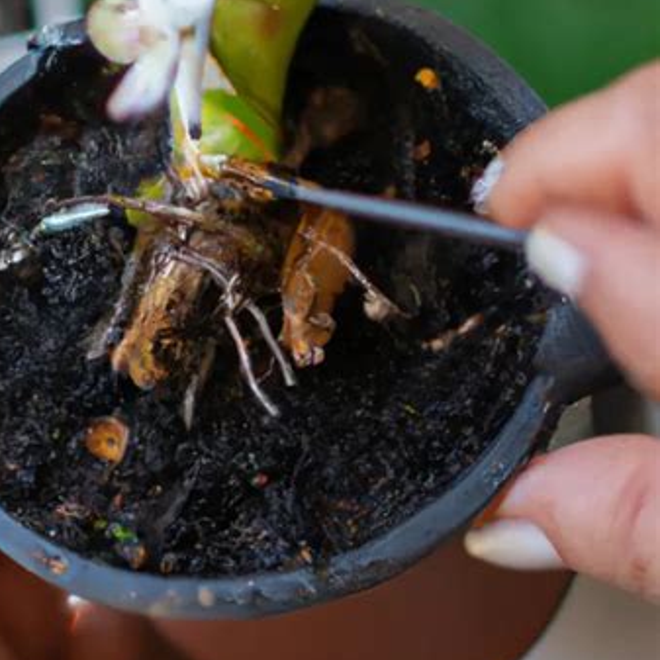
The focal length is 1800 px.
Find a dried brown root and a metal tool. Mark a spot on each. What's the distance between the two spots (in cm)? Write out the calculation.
Dried brown root: at (314, 282), depth ≈ 27.3 cm
Metal tool: at (402, 214), depth ≈ 23.9 cm
Offset across the image ≈ 1.3 cm
Depth offset = 27.3 − 23.9 = 3.4 cm
Total distance = √(offset across the image² + depth offset²) = √(1.3² + 3.4²) = 3.6 cm
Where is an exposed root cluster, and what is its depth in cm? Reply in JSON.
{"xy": [230, 271], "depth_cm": 26.8}
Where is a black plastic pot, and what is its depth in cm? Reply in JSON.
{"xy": [282, 588], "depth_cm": 25.5}
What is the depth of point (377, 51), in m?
0.296
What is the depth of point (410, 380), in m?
0.279
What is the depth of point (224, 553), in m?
0.265
